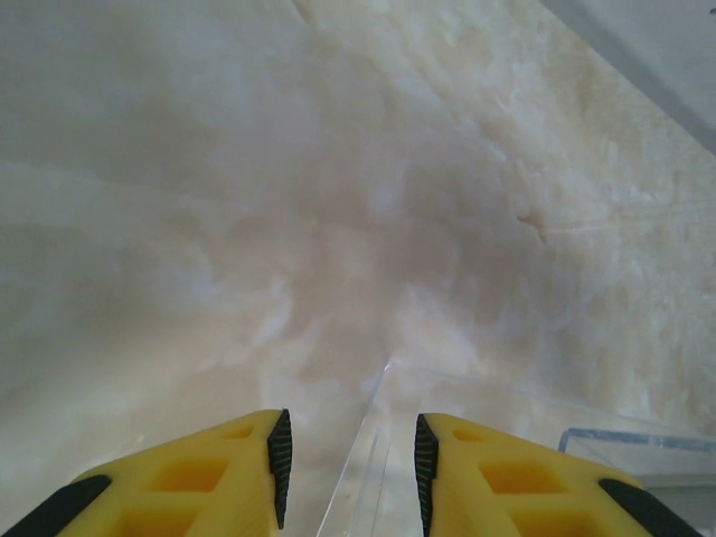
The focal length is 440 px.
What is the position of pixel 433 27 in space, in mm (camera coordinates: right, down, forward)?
(33, -98, 175)

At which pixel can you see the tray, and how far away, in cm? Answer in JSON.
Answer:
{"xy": [369, 436], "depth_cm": 15.7}

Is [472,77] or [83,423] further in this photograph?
[472,77]

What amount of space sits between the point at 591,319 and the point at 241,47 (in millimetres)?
234

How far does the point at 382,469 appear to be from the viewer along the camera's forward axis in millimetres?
160

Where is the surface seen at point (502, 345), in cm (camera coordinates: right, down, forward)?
(7.1, 3.4, 20.4)

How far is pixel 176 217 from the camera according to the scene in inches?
4.59

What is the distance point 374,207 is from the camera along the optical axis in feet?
0.515

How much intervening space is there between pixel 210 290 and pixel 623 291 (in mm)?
269

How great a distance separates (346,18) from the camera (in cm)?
14.9

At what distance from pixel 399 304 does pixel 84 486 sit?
4.71 inches

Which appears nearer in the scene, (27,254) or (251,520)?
(251,520)

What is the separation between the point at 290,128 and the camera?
0.137 meters

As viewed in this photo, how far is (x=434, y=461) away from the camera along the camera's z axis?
76 millimetres

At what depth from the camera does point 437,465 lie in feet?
0.243

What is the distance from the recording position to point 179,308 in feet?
0.384

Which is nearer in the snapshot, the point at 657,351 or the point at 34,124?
the point at 34,124

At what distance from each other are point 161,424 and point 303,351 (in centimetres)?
4.5
